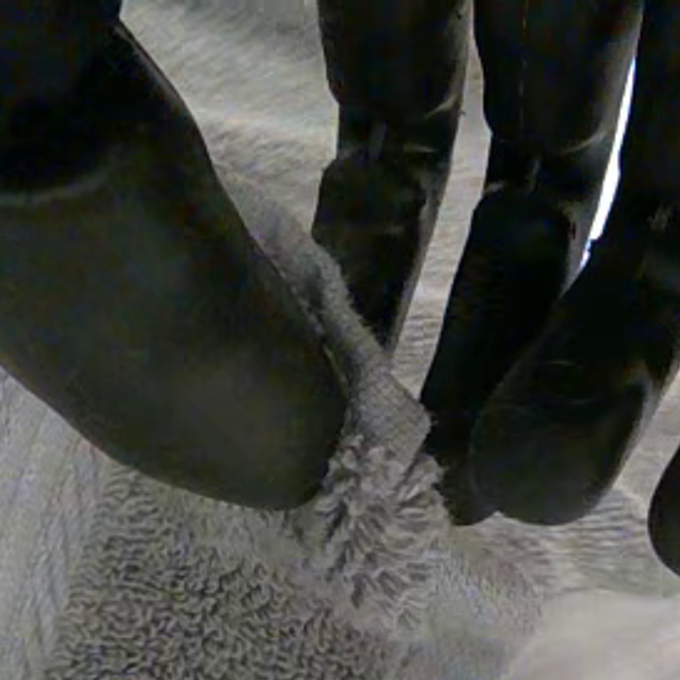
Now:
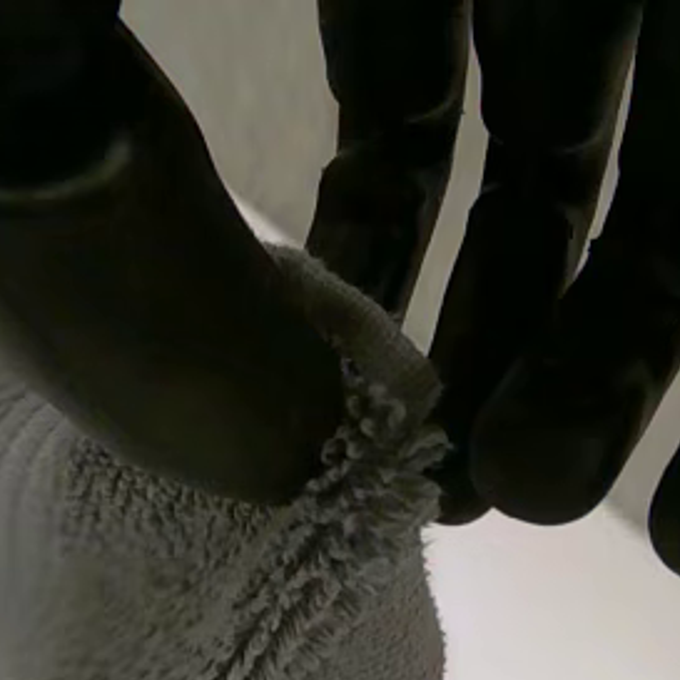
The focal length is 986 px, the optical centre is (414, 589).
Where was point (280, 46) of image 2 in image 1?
out of view
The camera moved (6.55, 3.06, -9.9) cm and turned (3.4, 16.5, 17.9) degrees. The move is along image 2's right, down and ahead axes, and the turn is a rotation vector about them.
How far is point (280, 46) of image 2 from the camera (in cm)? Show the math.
In image 1: out of view, so can't triangulate
Depth: about 71.1 cm
